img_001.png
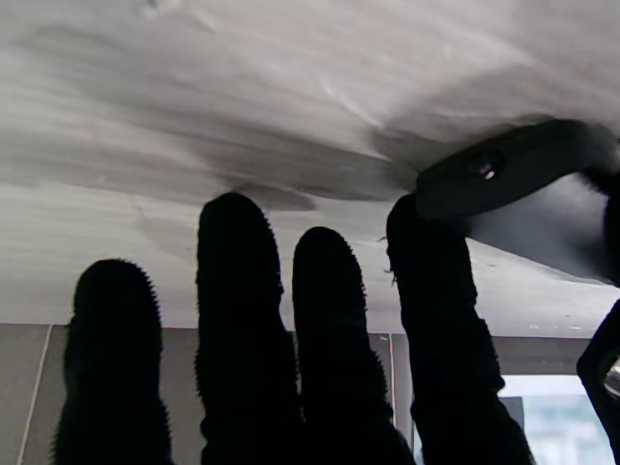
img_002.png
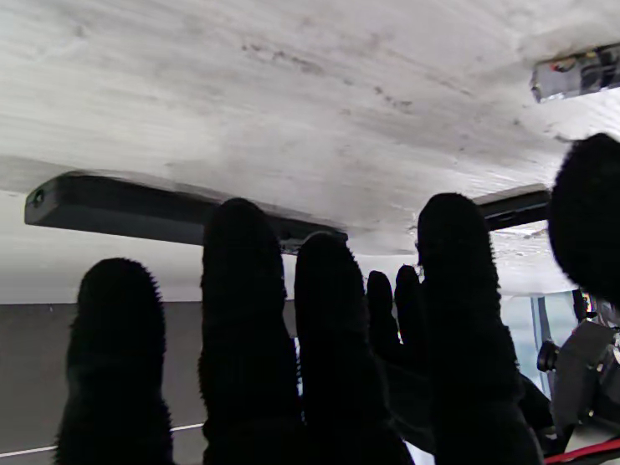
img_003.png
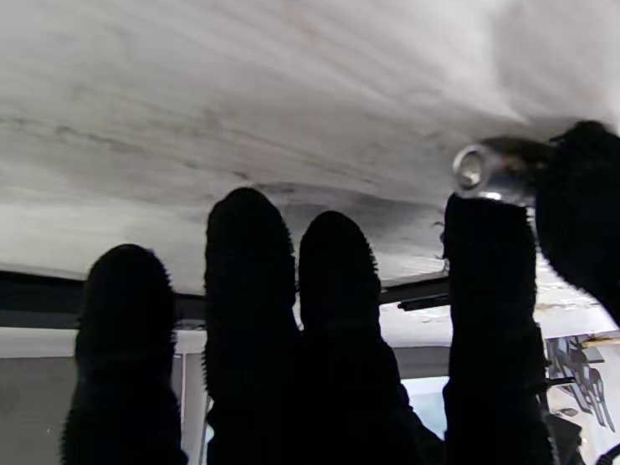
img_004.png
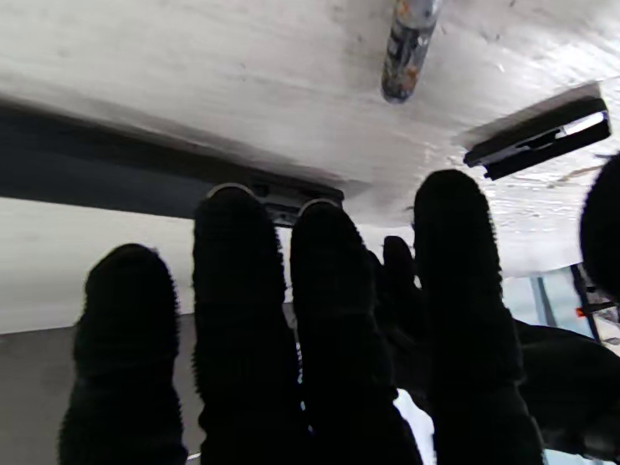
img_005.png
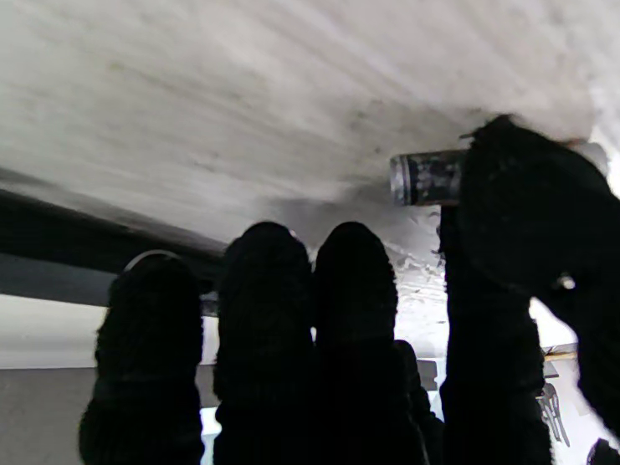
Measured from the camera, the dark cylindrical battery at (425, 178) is 8.5 centimetres away.
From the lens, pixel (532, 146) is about 6.8 centimetres away.
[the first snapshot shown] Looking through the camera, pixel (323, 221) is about 13.5 centimetres away.
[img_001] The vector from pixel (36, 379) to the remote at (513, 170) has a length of 40.8 centimetres.
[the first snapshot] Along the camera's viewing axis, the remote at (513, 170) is 7.2 centimetres out.
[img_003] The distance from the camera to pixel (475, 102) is 6.8 centimetres.
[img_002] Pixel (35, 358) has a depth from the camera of 49.6 centimetres.
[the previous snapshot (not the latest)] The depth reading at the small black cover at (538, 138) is 18.2 centimetres.
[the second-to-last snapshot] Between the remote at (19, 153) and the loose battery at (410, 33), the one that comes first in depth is the loose battery.
